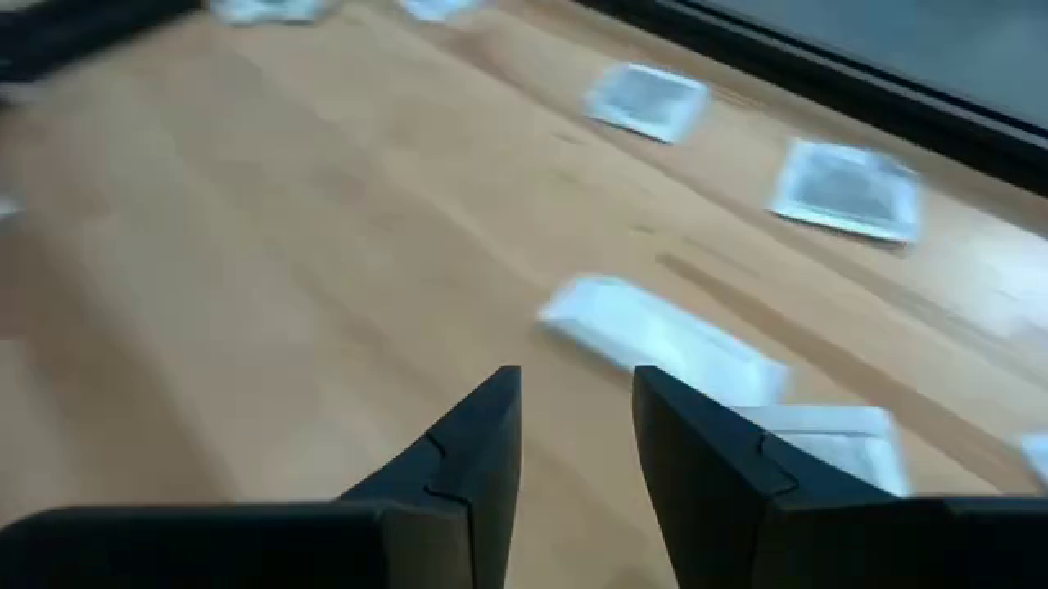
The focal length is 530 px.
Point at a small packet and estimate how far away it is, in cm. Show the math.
Pixel: (649, 100)
Endpoints: (596, 83), (696, 116)
Size in pixels = √((696 - 596)² + (116 - 83)²) = 105 px
Real size ≈ 5.9 cm
Depth = focal length × real size / size in pixels = 530 × 5.9 / 105 = 29.8 cm
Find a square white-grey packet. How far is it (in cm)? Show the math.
Pixel: (606, 313)
Endpoints: (558, 291), (775, 399)
Size in pixels = √((775 - 558)² + (399 - 291)²) = 242 px
Real size ≈ 9.1 cm
Depth = focal length × real size / size in pixels = 530 × 9.1 / 242 = 19.9 cm
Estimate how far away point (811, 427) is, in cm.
17.9
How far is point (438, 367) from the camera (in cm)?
20.6
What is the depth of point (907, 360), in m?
0.191
